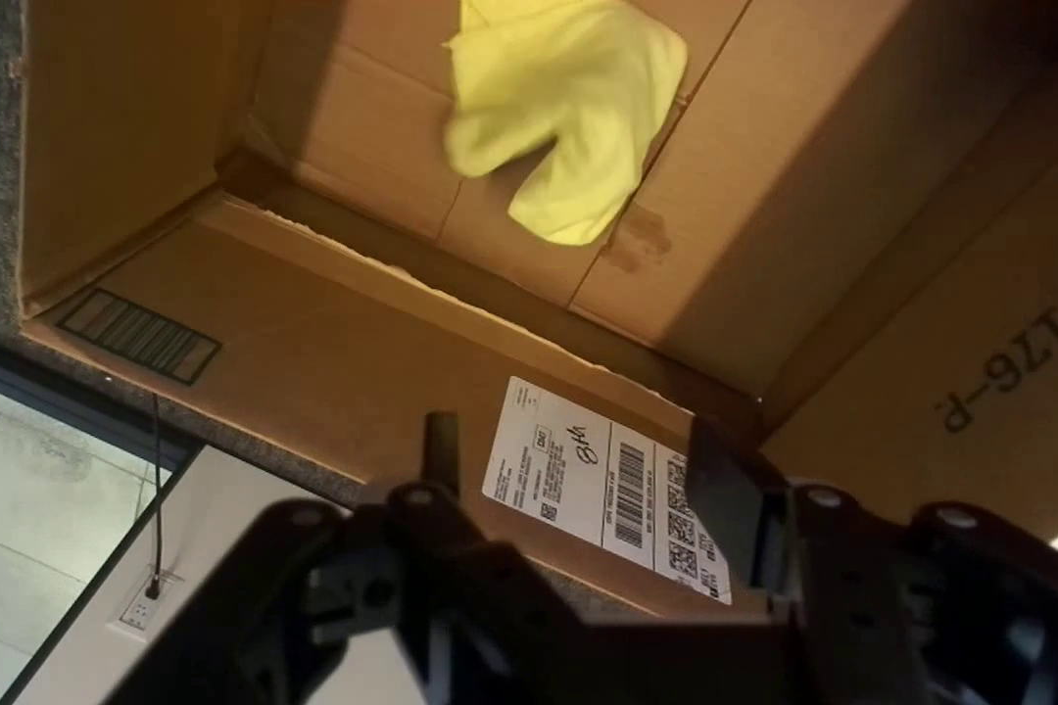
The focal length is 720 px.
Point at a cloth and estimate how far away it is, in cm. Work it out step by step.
Location: (588, 89)
Edge pixels: (452, 65), (649, 146)
Span in pixels = sqrt((649 - 452)**2 + (146 - 65)**2) = 213 px
Actual span ~ 14.4 cm
Depth = focal length * actual span / span in pixels = 720 * 14.4 / 213 = 48.7 cm
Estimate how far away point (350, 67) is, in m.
0.514
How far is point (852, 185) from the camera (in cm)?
48.7
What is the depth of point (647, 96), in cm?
46.8
